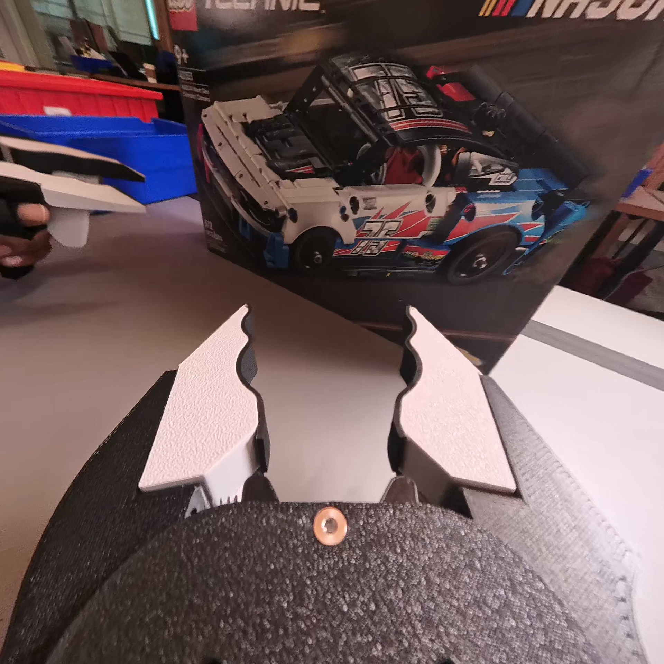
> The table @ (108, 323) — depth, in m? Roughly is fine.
0.26 metres from the camera.
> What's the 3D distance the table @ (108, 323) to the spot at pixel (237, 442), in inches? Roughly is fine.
They're about 11 inches apart.
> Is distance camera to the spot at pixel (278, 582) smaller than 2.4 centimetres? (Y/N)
N
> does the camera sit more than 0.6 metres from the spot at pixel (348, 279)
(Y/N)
N
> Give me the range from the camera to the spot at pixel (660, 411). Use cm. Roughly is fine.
It's 26 centimetres away.
